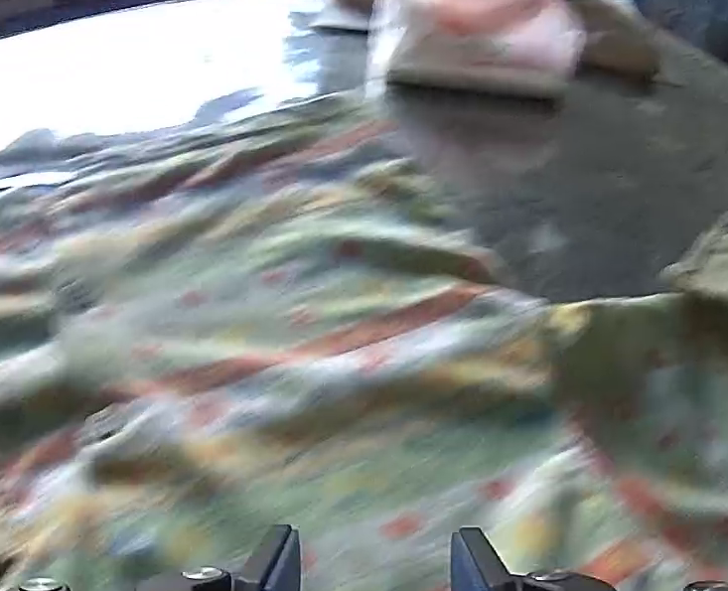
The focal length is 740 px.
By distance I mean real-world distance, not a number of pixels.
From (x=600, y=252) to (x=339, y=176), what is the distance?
5.16 inches

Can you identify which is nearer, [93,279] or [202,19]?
[93,279]

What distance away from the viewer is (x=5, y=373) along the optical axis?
0.809 feet

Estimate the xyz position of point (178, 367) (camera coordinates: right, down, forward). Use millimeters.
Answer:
(-67, 25, 259)

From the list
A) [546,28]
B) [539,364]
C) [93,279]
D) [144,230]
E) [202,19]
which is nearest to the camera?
[539,364]

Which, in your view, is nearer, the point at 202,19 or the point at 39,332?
the point at 39,332

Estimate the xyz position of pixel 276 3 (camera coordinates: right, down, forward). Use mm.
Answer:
(-72, -242, 575)

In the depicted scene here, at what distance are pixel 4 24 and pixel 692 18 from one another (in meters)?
1.538

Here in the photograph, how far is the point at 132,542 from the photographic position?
197 mm

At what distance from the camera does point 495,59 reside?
443mm

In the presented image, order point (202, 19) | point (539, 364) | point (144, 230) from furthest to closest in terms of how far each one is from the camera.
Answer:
point (202, 19)
point (144, 230)
point (539, 364)

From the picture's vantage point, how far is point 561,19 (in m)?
0.434

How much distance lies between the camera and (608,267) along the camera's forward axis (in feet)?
1.090

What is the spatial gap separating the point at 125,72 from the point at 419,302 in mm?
287

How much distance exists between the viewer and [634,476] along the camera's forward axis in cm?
23.0

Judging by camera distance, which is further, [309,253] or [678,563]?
[309,253]

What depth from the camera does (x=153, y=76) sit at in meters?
0.453

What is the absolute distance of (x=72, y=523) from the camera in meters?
0.199

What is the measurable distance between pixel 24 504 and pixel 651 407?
22.2 cm

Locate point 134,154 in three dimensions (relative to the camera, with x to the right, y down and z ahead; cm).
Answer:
(-12.0, -7.5, 37.1)

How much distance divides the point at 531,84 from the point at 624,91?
3.83 inches

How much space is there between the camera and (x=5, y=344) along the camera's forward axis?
0.263m

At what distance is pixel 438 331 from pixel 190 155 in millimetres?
171
